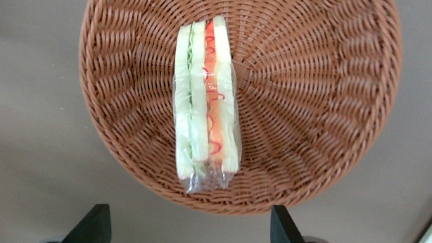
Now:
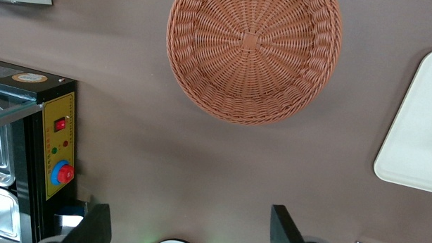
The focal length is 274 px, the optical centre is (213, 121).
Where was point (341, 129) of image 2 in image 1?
[358, 221]
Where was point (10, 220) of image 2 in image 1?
out of view
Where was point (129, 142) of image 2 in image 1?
[22, 210]
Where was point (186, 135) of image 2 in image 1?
[115, 208]
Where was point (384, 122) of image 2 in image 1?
[423, 216]
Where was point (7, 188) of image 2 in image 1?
out of view
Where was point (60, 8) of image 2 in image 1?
out of view
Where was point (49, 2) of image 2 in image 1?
out of view
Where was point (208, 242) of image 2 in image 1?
out of view
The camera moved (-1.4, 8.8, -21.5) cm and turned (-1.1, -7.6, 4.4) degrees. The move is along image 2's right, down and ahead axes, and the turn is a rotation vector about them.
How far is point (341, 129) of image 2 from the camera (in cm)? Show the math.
Same point in image 1: (358, 221)
Lens distortion: small
Without the rotation = (358, 221) rotated by (1.1, 7.6, -4.4) degrees = (415, 210)
Disparity in y = 210 - 129 = 81 px
Pixels from centre = 210 - 121 = 89 px
Depth = (focal length * move down - pixels from centre * move ahead) / disparity = (274 * 8.8 - 89 * (-21.5)) / 81 = (2411.2 - (-1913.5)) / 81 = 4324.7 / 81 = 53.4 cm
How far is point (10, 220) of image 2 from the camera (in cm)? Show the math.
Same point in image 1: out of view, so can't triangulate
Depth by eye ~ 62.0 cm
